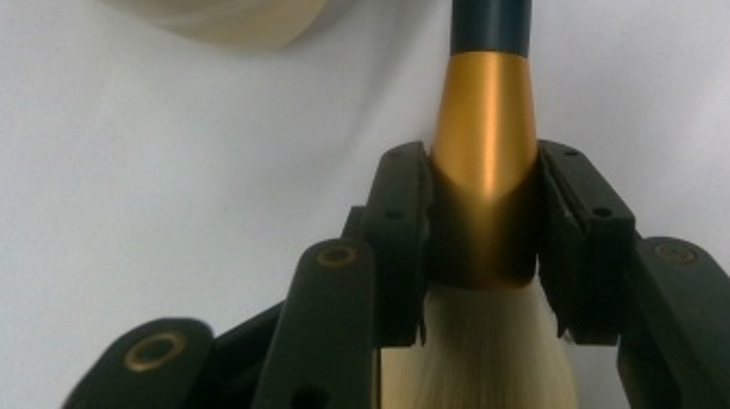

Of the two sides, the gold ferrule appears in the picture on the right.
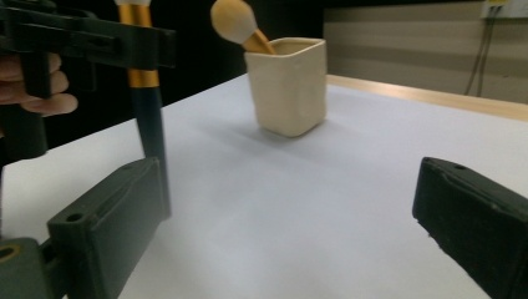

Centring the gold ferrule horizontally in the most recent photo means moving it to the right.
